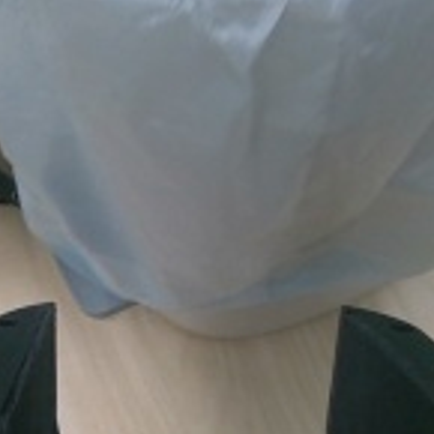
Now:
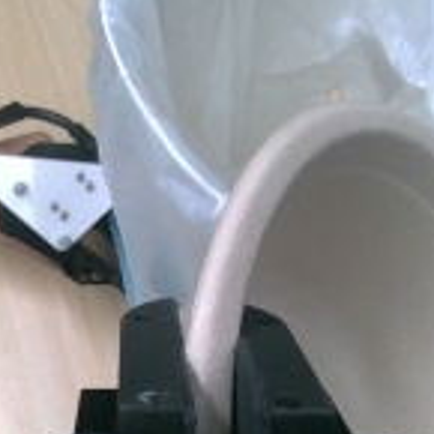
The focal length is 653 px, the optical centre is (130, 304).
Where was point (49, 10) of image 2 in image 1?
out of view
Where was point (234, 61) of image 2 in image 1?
out of view
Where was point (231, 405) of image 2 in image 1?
on the gripper
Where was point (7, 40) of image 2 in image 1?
out of view
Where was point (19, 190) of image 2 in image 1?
out of view
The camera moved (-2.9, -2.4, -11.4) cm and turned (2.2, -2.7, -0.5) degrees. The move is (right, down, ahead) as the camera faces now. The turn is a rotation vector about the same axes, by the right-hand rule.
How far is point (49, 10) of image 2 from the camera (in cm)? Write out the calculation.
In image 1: out of view, so can't triangulate
Depth ≈ 58.0 cm
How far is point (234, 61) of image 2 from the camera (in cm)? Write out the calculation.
In image 1: out of view, so can't triangulate
Depth ≈ 36.3 cm
